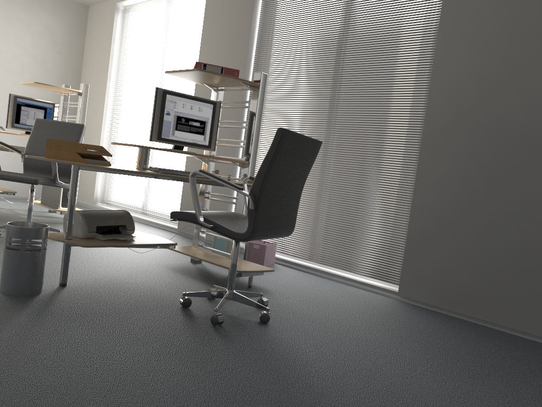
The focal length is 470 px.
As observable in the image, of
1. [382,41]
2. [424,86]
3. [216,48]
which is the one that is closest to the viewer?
[424,86]

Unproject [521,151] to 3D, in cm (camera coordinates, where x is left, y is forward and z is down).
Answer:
(-165, 310, -34)

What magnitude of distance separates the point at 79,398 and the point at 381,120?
309 centimetres

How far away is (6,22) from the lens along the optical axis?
635cm

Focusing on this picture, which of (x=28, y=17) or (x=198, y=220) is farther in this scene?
(x=28, y=17)

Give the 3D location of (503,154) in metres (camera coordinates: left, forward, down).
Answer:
(-1.57, 3.17, -0.33)

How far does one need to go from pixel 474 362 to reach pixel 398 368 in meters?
0.50

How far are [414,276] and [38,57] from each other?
19.8ft

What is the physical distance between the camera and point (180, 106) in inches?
132

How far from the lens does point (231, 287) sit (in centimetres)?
269

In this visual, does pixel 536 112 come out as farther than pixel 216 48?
No

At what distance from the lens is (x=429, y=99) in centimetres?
353

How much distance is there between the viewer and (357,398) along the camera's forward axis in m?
1.81

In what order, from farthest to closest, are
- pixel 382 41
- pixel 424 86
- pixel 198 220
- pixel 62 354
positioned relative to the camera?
pixel 382 41, pixel 424 86, pixel 198 220, pixel 62 354

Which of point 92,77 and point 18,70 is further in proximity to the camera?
point 92,77

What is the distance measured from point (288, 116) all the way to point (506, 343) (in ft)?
8.83

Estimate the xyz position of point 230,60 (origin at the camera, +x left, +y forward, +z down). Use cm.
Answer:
(43, 500, -152)

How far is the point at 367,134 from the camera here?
3.94 m

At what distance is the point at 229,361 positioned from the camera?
2.00 meters

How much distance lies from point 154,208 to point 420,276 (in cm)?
355

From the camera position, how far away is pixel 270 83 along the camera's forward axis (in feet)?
15.4

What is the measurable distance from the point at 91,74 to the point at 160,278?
4.86 meters

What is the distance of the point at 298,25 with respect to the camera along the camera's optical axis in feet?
14.8
